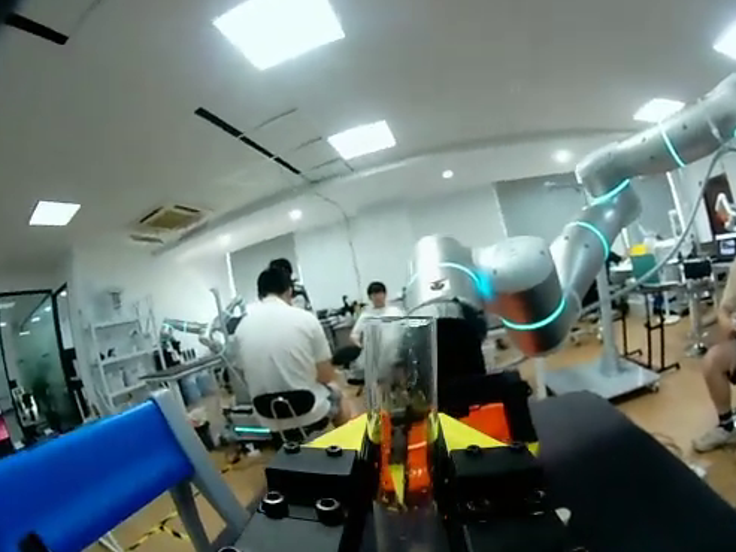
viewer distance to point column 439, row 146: 3585 millimetres
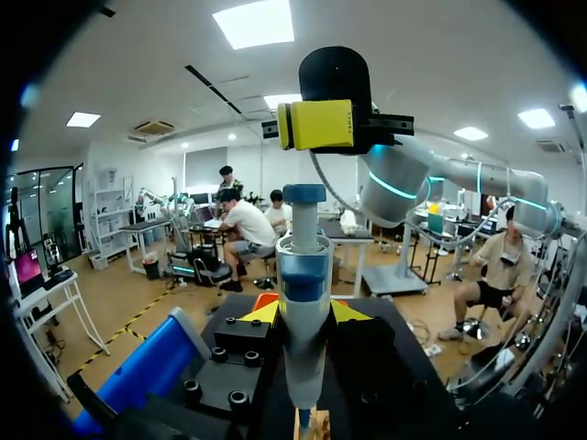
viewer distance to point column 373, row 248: 3984 millimetres
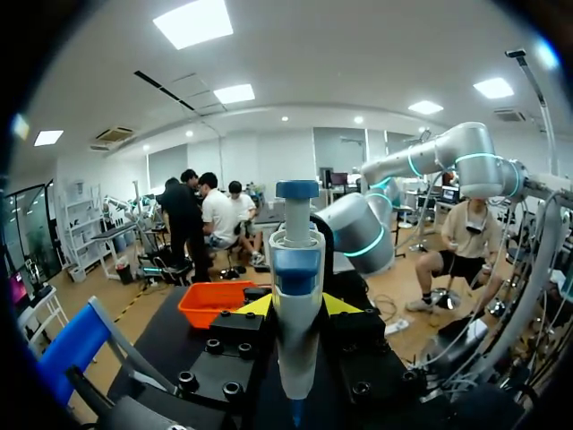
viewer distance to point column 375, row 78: 2020 millimetres
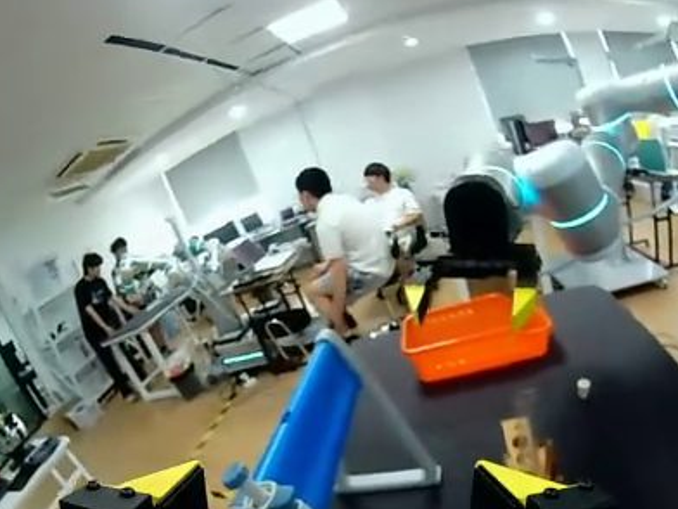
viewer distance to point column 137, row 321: 2971 millimetres
